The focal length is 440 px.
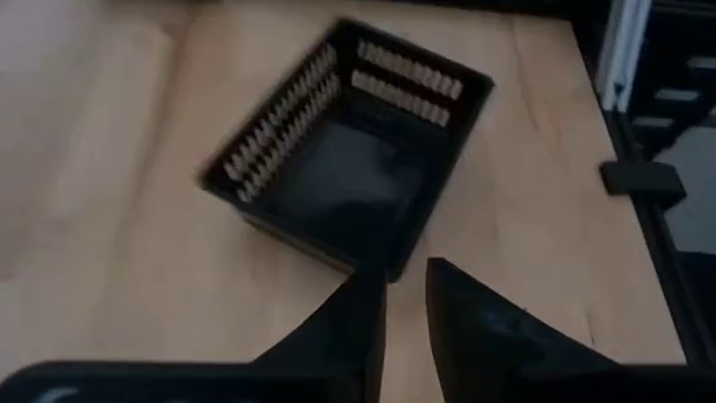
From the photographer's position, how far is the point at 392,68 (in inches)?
11.72

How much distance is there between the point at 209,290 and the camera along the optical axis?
0.801 feet

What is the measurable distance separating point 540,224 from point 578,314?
61mm

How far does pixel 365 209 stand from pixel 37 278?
0.184m

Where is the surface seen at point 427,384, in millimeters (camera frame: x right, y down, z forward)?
(36, 96, 230)

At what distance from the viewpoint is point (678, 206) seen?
0.302 metres

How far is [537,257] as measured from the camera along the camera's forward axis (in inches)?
10.78

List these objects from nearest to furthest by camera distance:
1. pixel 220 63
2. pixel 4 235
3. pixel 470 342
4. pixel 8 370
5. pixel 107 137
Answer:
pixel 470 342
pixel 8 370
pixel 4 235
pixel 107 137
pixel 220 63

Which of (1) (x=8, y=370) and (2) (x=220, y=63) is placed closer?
(1) (x=8, y=370)

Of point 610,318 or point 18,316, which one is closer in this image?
point 18,316

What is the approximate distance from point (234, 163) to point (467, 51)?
223 mm

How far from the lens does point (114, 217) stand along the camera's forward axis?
0.853 ft

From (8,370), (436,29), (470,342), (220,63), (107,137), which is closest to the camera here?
(470,342)

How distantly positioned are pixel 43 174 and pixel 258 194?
129 millimetres

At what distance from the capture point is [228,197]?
0.765 ft

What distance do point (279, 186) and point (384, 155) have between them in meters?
0.074

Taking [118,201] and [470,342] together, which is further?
[118,201]

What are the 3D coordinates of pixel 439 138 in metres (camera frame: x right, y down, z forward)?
(0.058, -0.044, 0.312)

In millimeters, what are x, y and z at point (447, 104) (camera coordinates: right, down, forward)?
(60, -65, 297)

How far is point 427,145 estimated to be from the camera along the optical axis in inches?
12.15

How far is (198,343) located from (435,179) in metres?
0.166

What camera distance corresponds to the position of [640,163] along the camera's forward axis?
0.310 meters

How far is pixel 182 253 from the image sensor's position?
0.253 meters
